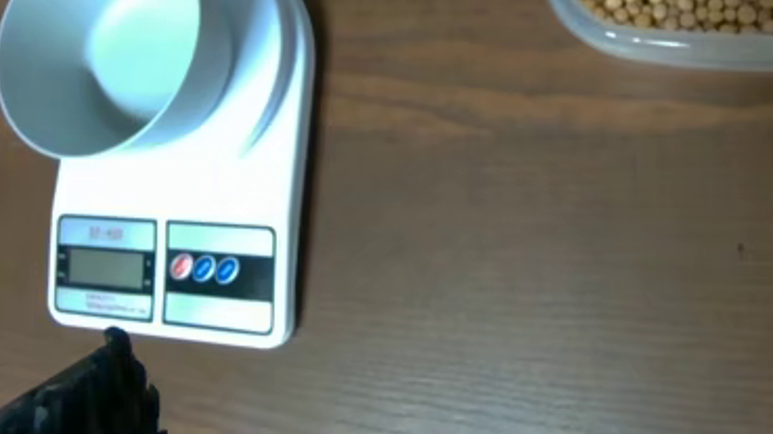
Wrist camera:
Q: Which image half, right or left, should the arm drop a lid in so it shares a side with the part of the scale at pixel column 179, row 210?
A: left
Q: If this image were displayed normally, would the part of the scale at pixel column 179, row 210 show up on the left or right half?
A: left
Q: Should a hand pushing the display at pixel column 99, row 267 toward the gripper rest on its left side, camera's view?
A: yes
